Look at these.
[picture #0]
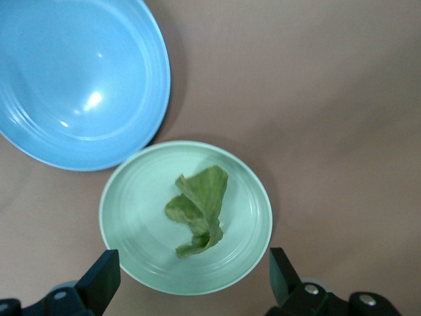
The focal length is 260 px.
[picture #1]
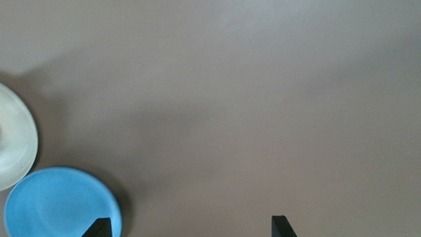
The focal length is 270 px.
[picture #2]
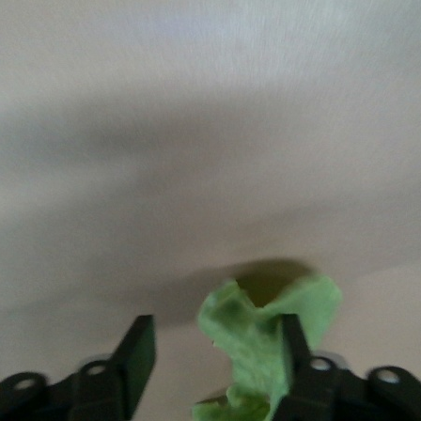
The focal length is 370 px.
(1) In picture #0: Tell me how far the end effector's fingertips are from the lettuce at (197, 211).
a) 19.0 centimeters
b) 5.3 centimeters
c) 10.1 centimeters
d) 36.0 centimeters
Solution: c
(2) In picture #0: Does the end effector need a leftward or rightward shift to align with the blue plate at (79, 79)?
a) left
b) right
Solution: a
